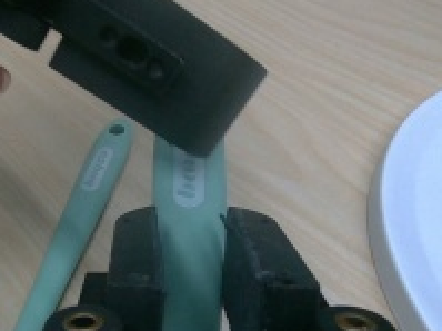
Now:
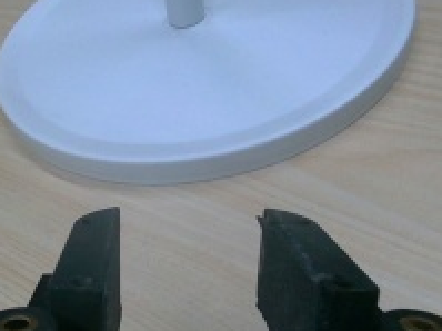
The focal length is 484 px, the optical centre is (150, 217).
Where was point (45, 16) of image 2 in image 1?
[434, 145]
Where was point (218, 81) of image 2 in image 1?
out of view
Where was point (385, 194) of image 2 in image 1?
out of view
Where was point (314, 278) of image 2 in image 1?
on the gripper
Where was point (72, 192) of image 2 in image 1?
out of view
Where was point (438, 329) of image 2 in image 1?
on the gripper
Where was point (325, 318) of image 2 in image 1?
on the gripper
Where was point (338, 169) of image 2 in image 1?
out of view
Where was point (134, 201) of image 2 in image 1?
out of view
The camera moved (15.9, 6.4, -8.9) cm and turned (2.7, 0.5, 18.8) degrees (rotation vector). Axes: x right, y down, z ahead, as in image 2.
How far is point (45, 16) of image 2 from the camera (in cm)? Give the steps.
In image 1: (434, 145)
Lens distortion: small
Corrected for the turn = (434, 145) rotated by (-2.7, -0.5, -18.8) degrees = (392, 83)
Shift in x = 392 - 45 = 347 px
Pixels from centre = 392 - 150 = 242 px
Depth = (focal length * move right - pixels from centre * move ahead) / shift = (484 * 15.9 - 242 * (-8.9)) / 347 = (7695.6 - (-2153.8)) / 347 = 9849.4 / 347 = 28.4 cm
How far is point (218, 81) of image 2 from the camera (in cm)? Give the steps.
In image 1: out of view, so can't triangulate
Depth ≈ 21.0 cm
